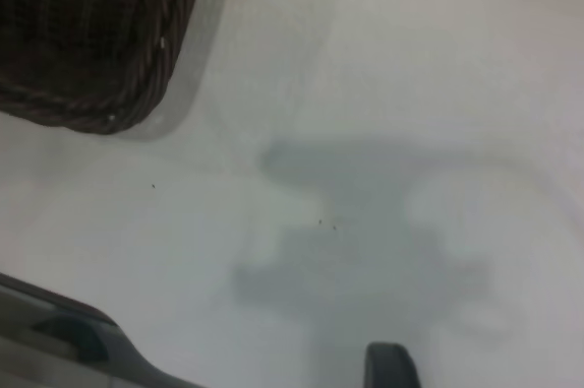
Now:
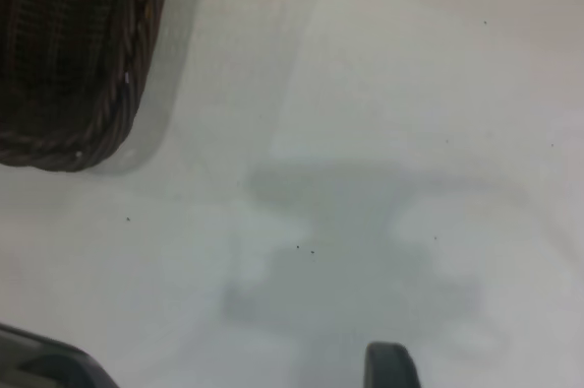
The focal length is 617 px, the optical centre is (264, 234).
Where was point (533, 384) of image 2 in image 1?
[543, 372]
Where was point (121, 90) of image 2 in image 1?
[156, 56]
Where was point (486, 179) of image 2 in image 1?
[511, 166]
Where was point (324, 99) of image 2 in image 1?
[353, 76]
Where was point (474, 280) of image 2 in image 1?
[492, 267]
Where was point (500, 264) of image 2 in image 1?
[519, 252]
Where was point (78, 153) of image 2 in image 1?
[111, 117]
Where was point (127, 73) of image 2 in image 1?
[163, 38]
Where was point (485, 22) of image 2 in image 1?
[521, 7]
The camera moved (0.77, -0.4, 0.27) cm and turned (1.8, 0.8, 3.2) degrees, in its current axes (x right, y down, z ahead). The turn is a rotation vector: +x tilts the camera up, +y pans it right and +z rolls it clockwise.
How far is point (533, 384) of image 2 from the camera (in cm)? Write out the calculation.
In image 1: (543, 372)
Lens distortion: small
With the camera's turn undone = (543, 372) rotated by (-1.8, -0.8, -3.2) degrees = (542, 376)
Parallax in x = 542 − 533 = 9 px, too small to triangulate
Estimated depth ≈ 39.7 cm
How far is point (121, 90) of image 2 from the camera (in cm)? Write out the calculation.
In image 1: (156, 56)
Lens distortion: small
With the camera's turn undone = (156, 56) rotated by (-1.8, -0.8, -3.2) degrees = (139, 83)
Parallax in x = 139 − 121 = 18 px
Pixels from centre = 139 − 264 = -125 px
Depth = (focal length × move right − pixels from centre × move ahead) / parallax = (617 × 0.77 − (-125) × 0.27) / 18 = (475.09 − (-33.75)) / 18 = 508.84 / 18 = 28.3 cm
